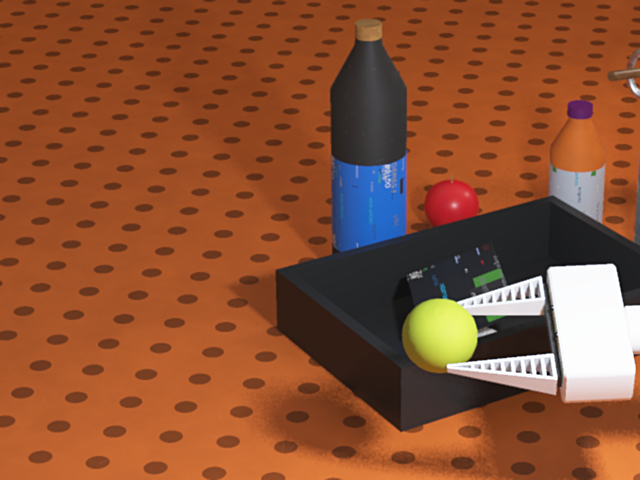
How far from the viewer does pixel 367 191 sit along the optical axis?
2165mm

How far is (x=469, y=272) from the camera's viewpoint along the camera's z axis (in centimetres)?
209.3

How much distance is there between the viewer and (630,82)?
2415 mm

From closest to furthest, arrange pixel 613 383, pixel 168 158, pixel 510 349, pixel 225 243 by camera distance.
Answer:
pixel 613 383, pixel 510 349, pixel 225 243, pixel 168 158

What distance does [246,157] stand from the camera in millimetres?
2575

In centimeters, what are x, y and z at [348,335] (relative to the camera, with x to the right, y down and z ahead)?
(3.0, 10.0, 197.8)

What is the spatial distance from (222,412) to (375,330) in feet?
0.773

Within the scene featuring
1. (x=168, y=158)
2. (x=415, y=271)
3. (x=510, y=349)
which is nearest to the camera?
(x=510, y=349)

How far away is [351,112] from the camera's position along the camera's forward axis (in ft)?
6.982

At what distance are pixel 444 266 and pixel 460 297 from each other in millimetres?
87

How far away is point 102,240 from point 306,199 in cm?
27.7

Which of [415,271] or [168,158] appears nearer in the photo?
[415,271]

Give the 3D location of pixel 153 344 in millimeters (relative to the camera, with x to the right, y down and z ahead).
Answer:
(-185, 116, 2101)

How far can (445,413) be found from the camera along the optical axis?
1.947 m

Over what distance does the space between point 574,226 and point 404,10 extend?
98.9cm

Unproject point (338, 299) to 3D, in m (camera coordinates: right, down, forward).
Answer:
(0.021, 0.067, 2.141)

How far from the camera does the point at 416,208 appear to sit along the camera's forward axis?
2417mm

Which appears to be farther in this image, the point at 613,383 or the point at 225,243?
the point at 225,243

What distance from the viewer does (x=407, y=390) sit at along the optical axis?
190.9cm

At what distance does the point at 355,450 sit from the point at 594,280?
0.315m

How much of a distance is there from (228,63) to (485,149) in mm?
509

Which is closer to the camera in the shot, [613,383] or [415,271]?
[613,383]

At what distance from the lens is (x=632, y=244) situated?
2.142m
